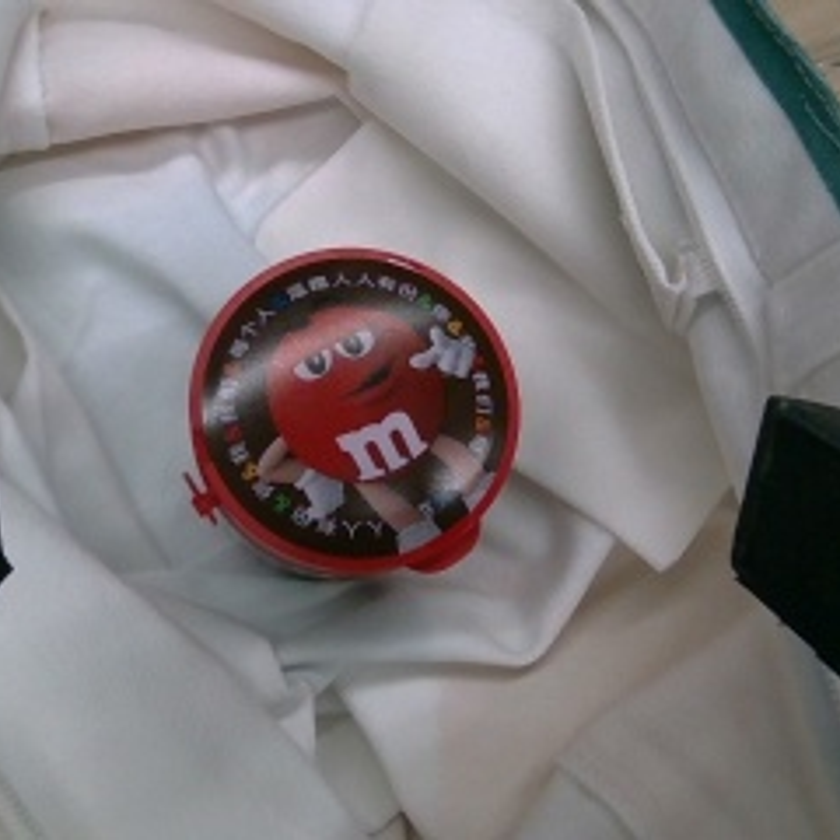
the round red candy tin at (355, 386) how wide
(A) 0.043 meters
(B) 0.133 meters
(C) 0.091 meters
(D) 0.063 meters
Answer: D
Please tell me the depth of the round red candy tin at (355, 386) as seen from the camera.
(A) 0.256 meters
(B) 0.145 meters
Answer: B
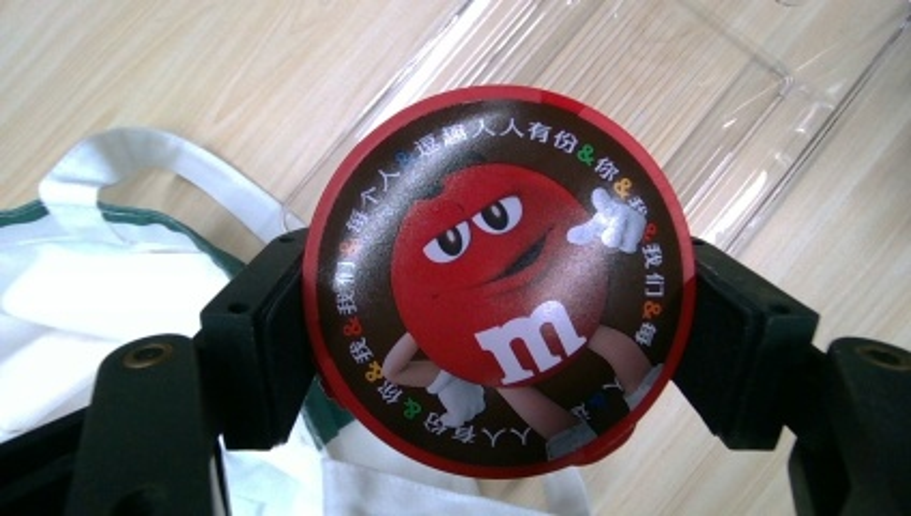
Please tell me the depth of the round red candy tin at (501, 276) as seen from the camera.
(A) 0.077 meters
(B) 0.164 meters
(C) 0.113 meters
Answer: A
